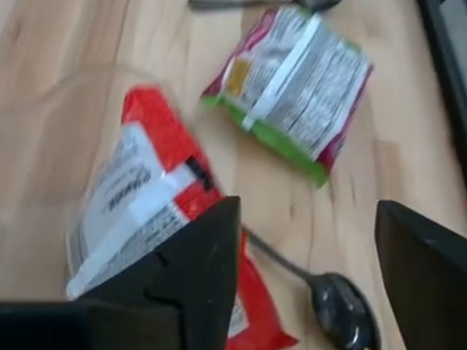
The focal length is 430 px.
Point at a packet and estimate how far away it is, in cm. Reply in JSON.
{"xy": [286, 88], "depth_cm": 31.4}
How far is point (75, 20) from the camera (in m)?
0.328
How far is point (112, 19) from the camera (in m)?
0.343
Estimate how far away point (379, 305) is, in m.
0.308
